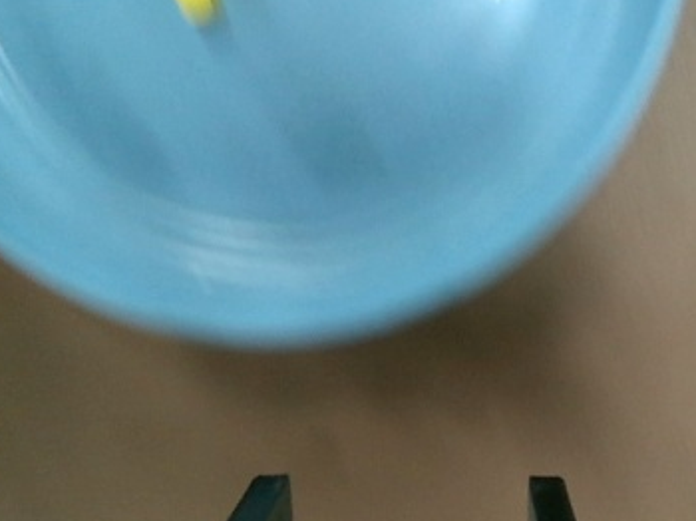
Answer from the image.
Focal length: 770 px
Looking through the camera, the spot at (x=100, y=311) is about 22.9 centimetres away.
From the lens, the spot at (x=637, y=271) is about 19.6 centimetres away.
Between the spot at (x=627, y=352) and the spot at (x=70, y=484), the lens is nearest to the spot at (x=627, y=352).
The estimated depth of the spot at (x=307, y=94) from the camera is 19.6 centimetres.
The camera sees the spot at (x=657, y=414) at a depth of 20.5 centimetres.
